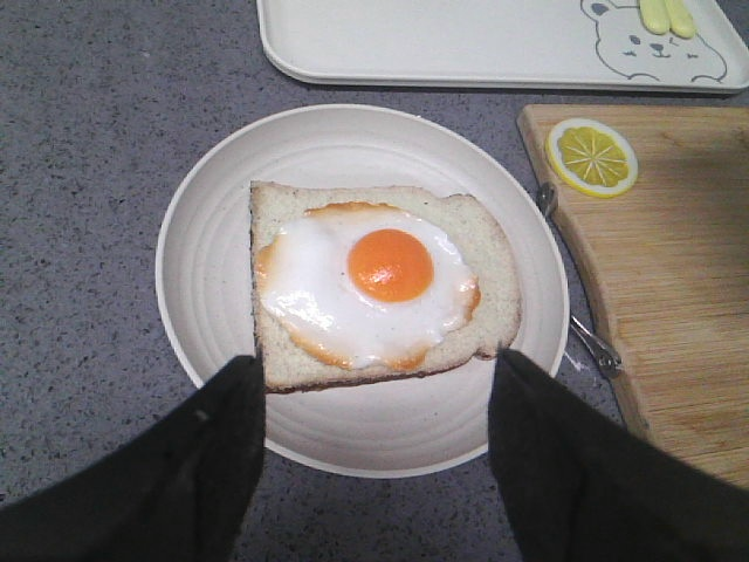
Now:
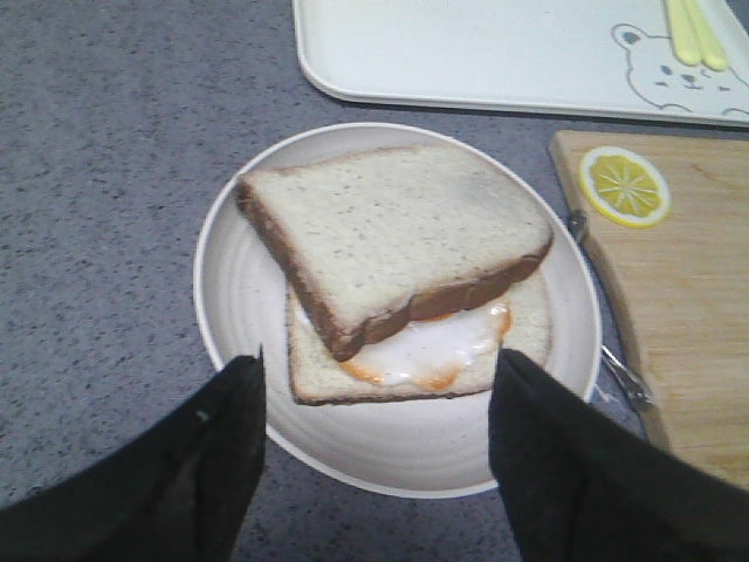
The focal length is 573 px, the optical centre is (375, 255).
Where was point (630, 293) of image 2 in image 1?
[599, 264]
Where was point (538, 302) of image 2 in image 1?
[507, 277]
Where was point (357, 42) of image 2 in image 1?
[319, 23]
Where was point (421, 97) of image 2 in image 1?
[386, 77]
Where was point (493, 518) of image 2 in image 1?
[467, 492]
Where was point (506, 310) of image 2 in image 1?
[475, 287]
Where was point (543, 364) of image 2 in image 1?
[513, 339]
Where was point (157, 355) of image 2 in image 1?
[123, 350]
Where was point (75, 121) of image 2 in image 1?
[31, 116]
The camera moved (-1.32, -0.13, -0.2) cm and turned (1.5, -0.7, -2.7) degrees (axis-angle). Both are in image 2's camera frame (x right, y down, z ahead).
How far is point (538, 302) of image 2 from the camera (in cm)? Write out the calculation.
Same point in image 1: (507, 277)
Lens distortion: small
Without the rotation = (507, 277) rotated by (-1.5, 0.7, 2.7) degrees = (513, 299)
Shift in x = 513 - 538 = -25 px
Pixels from centre = 513 - 375 = 138 px
Depth = (focal length · move right - pixels from centre · move ahead) / shift = (573 · (-1.32) - 138 · (-0.2)) / (-25) = (-756.36 - (-27.6)) / (-25) = -728.76 / (-25) = 29.2 cm
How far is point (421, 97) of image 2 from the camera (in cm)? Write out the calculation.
Same point in image 1: (386, 77)
Lens distortion: small
Without the rotation = (386, 77) rotated by (-1.5, 0.7, 2.7) degrees = (401, 94)
Shift in x = 401 - 421 = -20 px
Pixels from centre = 401 - 375 = 26 px
Depth = (focal length · move right - pixels from centre · move ahead) / shift = (573 · (-1.32) - 26 · (-0.2)) / (-20) = (-756.36 - (-5.2)) / (-20) = -751.16 / (-20) = 37.6 cm
